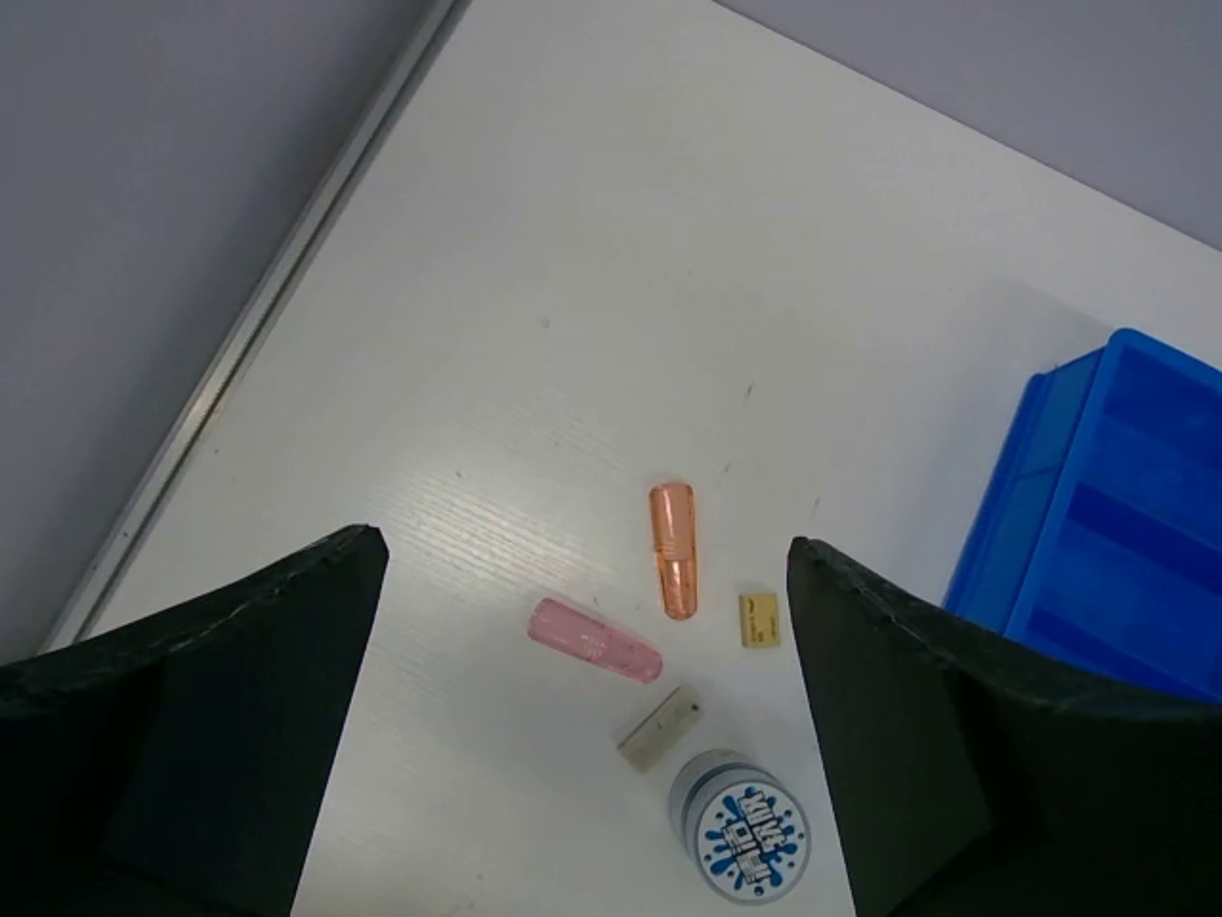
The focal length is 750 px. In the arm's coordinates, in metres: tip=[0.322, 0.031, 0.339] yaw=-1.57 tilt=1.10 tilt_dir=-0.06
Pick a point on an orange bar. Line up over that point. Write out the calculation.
Orange bar: at (673, 501)
Spot straight below the gripper: (541, 603)
Error right in the picture ~ 0.080 m
Error up in the picture ~ 0.063 m
Picture right, in the arm's axes = (cos(yaw), sin(yaw)) = (cos(-1.57), sin(-1.57)) = (0.001, -1.000)
Picture up, in the arm's axes = (-sin(yaw), cos(yaw)) = (1.000, 0.001)
Move = error right * picture right + error up * picture up = 0.080 * (0.001, -1.000) + 0.063 * (1.000, 0.001) = (0.063, -0.080) m
Goal = tip + move = (0.322, 0.031) + (0.063, -0.080) = (0.385, -0.049) m
Length of the move = sqrt(0.063**2 + (-0.080)**2) = 0.102 m
Lined up before the move (within 0.02 m)? 0.102 >= 0.02, so no
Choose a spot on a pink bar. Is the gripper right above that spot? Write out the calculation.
Pink bar: at (562, 629)
Spot straight below the gripper: (541, 603)
Error right in the picture ~ 0.013 m
Error up in the picture ~ -0.015 m
Picture right, in the arm's axes = (cos(yaw), sin(yaw)) = (cos(-1.57), sin(-1.57)) = (0.001, -1.000)
Picture up, in the arm's axes = (-sin(yaw), cos(yaw)) = (1.000, 0.001)
Move = error right * picture right + error up * picture up = 0.013 * (0.001, -1.000) + (-0.015) * (1.000, 0.001) = (-0.015, -0.013) m
Goal = tip + move = (0.322, 0.031) + (-0.015, -0.013) = (0.307, 0.018) m
Length of the move = sqrt((-0.015)**2 + (-0.013)**2) = 0.01985 m
Lined up (within 0.02 m)? 0.01985 < 0.02, so yes
